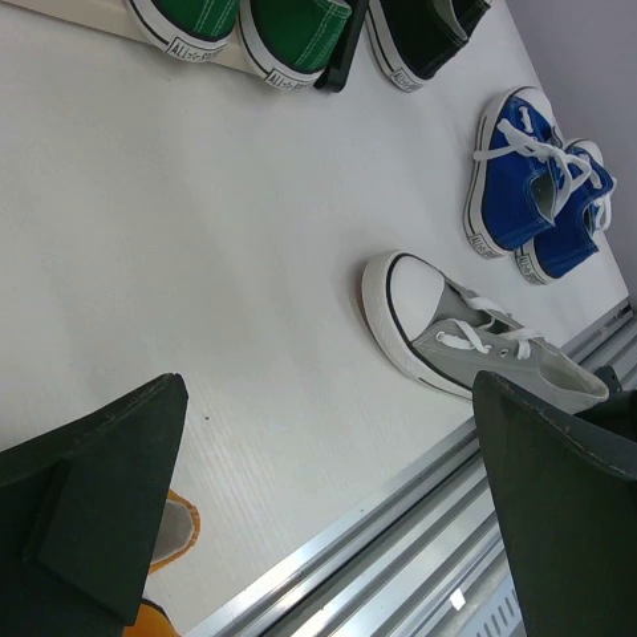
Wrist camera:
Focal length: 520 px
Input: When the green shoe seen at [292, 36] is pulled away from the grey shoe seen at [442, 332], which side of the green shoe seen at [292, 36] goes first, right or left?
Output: Left
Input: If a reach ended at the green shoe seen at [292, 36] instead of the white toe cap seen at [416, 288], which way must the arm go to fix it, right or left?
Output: Right
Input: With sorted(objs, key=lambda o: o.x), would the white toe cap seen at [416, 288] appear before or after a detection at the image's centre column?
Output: After
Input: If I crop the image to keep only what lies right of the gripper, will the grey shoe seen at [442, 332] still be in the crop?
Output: Yes
